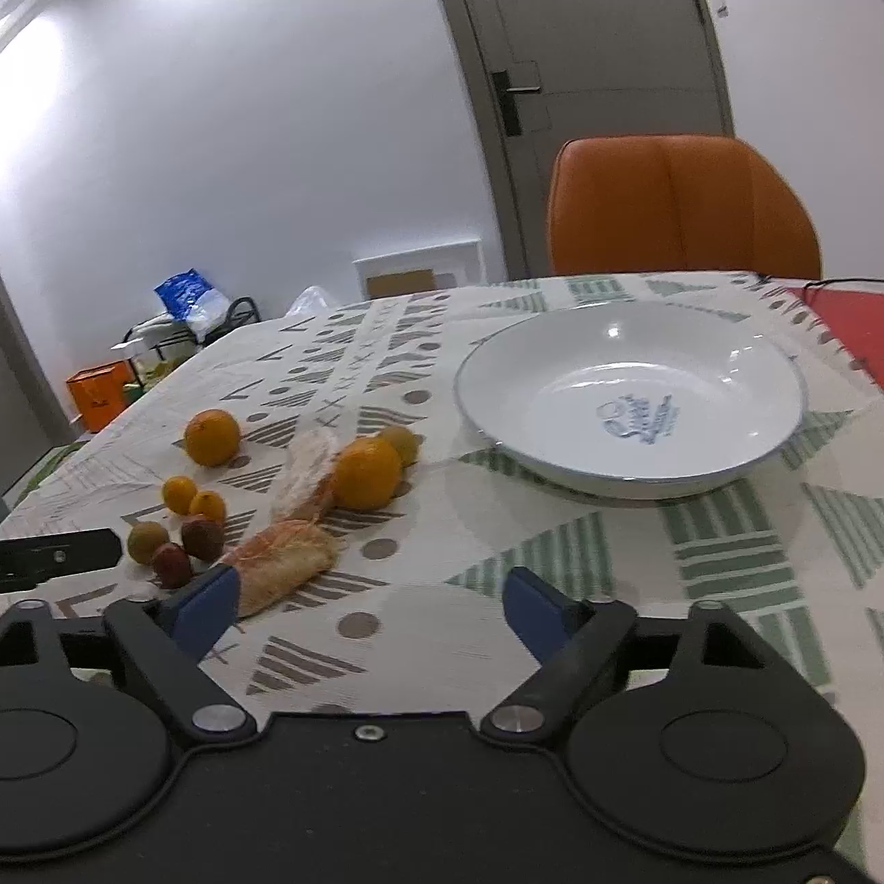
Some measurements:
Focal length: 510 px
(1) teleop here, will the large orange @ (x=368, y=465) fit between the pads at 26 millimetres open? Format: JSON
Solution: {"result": false}
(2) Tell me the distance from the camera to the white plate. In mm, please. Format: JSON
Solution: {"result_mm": 299}
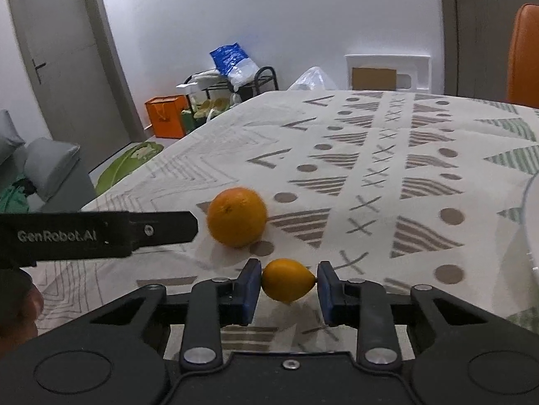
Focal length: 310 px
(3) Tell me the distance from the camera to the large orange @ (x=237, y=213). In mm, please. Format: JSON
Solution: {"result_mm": 206}
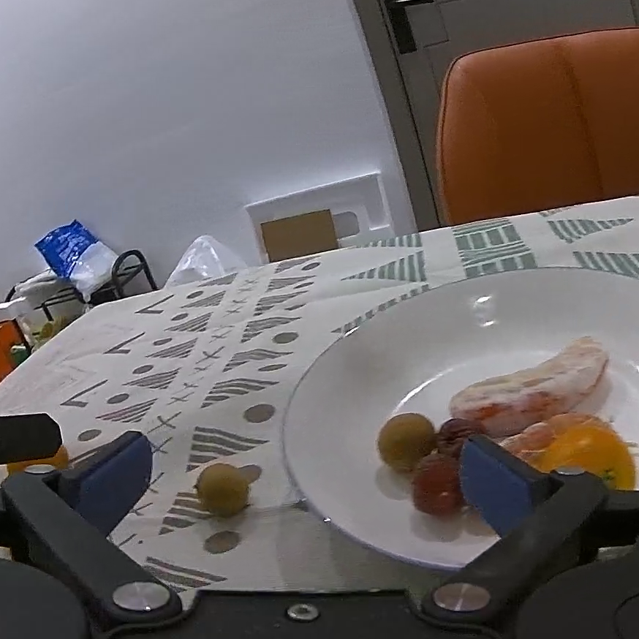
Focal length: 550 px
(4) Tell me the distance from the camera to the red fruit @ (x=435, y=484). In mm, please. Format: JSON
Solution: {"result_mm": 207}
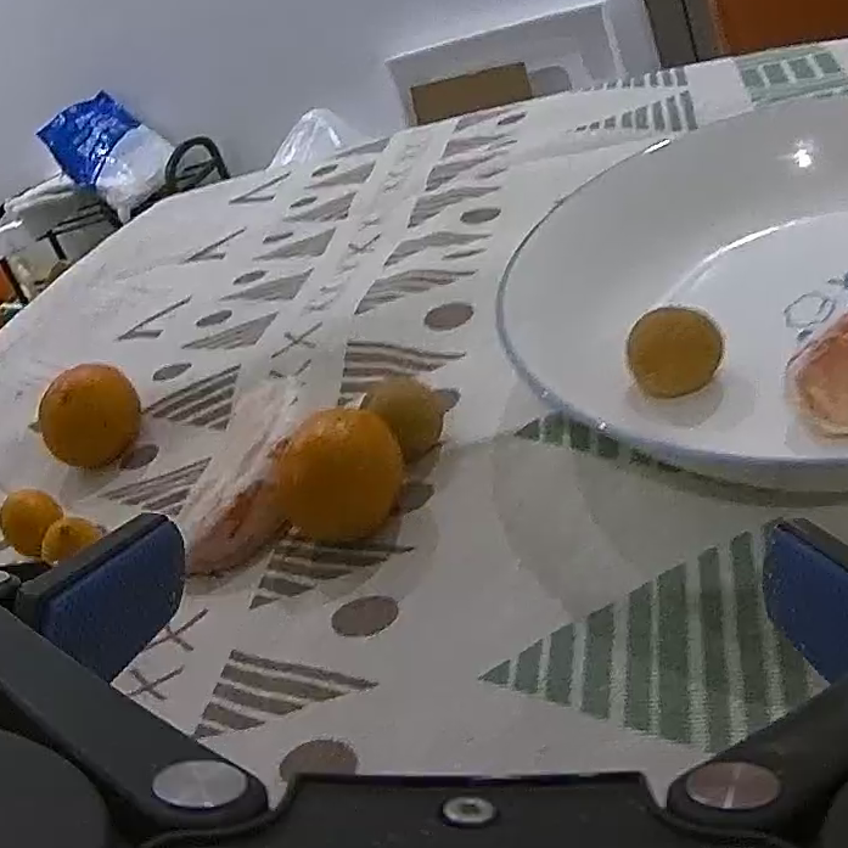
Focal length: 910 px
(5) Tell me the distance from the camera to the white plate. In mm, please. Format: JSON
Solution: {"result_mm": 323}
